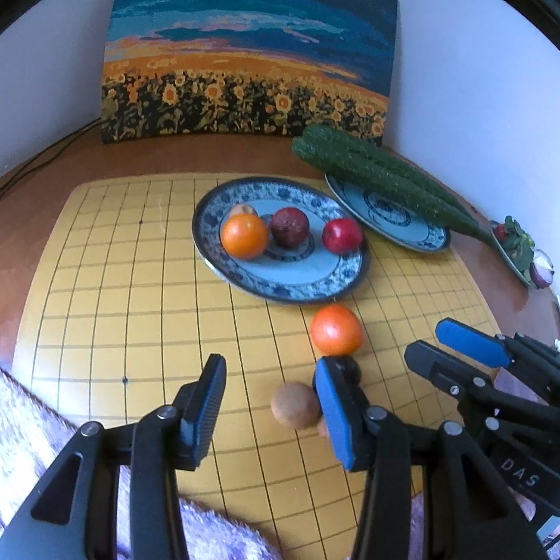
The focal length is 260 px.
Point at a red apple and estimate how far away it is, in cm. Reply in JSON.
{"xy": [342, 234], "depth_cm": 19.3}
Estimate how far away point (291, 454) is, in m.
0.124
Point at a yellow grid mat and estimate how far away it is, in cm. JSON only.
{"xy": [129, 302], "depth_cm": 15.6}
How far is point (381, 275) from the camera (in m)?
0.218
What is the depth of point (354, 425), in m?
0.069
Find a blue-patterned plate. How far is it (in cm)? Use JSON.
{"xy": [302, 279], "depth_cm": 19.0}
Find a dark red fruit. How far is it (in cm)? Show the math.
Position in the image: (289, 227)
Edges: (282, 207), (297, 247)
Size in pixels = sqrt((297 - 282)^2 + (247 - 207)^2) = 43 px
Real size ≈ 3.2 cm
Depth = focal length * real size / size in pixels = 260 * 3.2 / 43 = 19.3 cm
